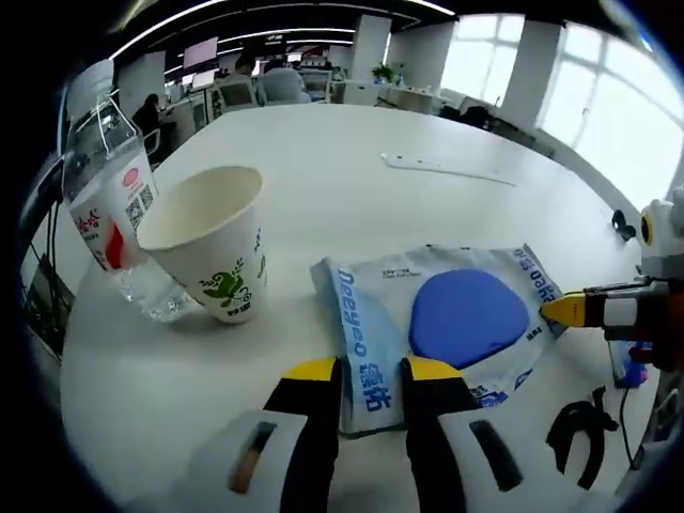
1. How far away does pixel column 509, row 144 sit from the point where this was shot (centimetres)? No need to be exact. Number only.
77
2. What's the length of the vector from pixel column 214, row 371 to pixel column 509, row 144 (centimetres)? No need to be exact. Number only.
117
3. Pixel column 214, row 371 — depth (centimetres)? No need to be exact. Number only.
11
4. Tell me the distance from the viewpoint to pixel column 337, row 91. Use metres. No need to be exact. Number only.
2.31
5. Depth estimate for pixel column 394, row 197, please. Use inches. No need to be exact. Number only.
10
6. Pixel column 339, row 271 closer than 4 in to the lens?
No
